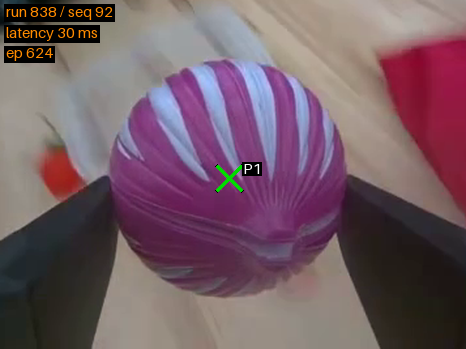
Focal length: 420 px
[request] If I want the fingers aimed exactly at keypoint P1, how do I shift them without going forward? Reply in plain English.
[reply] Go 3 mm left and 15 mm up.
